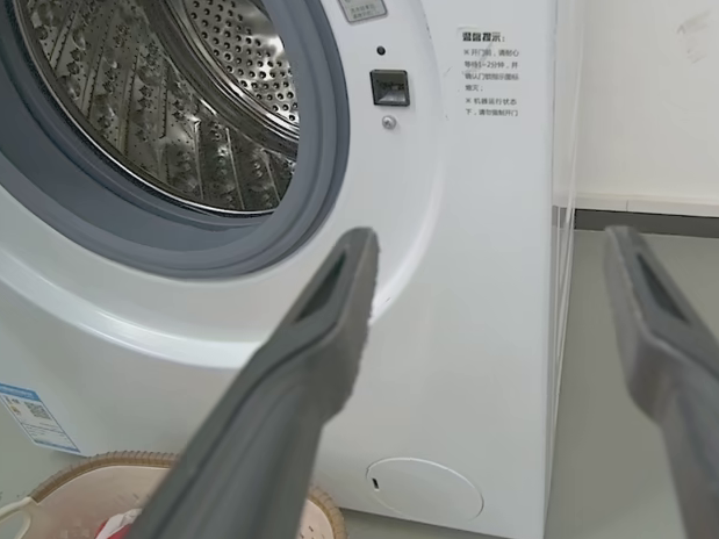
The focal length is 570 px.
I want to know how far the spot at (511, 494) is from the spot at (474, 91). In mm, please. Just about 382 millimetres.
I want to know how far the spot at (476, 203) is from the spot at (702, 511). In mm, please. Just about 284 millimetres.
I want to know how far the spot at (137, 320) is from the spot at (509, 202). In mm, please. Just about 379 millimetres.
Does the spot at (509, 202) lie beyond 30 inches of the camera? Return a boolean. false
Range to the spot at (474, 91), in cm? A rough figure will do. It's about 30 centimetres away.
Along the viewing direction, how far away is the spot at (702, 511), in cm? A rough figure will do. It's roughly 7 centimetres from the lens.
